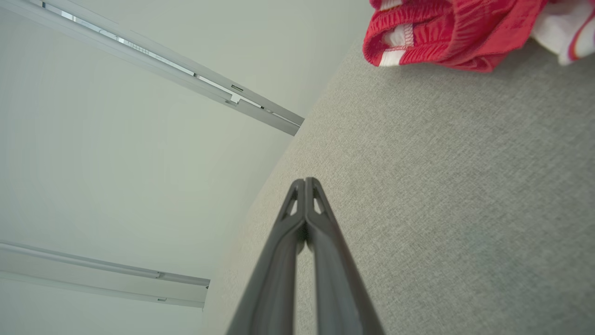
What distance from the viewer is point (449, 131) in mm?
160

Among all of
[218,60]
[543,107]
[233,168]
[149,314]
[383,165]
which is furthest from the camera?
[149,314]

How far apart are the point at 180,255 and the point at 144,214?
0.947ft

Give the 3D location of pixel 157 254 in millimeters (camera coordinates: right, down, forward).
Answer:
(-656, 407, 1051)

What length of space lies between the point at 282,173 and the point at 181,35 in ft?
1.59

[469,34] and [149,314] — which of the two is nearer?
[469,34]

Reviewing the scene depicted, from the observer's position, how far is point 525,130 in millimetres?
123

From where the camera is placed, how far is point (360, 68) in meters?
0.30

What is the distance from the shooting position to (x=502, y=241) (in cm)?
11.6

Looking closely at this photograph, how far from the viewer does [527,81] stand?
128 mm

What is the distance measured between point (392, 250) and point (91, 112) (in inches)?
34.37

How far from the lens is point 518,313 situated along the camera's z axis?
0.10 metres

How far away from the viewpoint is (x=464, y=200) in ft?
0.45

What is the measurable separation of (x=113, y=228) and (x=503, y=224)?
1210 mm

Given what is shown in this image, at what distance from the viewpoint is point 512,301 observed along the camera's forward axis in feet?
0.35

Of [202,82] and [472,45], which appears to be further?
[202,82]

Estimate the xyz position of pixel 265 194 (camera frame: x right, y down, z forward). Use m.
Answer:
(-0.066, 0.055, 0.459)

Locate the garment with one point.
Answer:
(446, 32)
